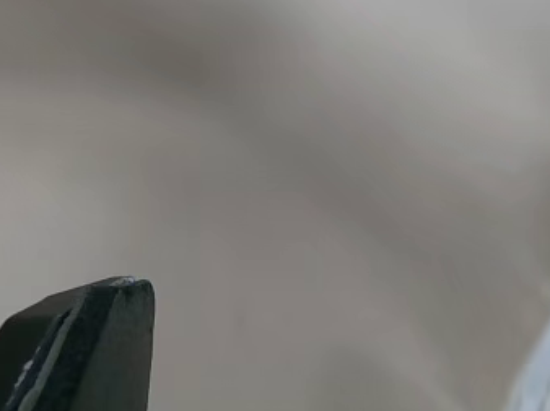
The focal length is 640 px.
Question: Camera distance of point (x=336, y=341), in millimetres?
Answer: 133 mm

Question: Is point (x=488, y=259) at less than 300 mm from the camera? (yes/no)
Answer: yes

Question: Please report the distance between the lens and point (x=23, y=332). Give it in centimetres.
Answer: 7.1 cm

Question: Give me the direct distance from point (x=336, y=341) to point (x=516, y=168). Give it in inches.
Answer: 2.7 in

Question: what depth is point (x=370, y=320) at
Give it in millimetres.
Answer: 136 mm

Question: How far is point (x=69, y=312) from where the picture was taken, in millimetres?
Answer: 76 mm

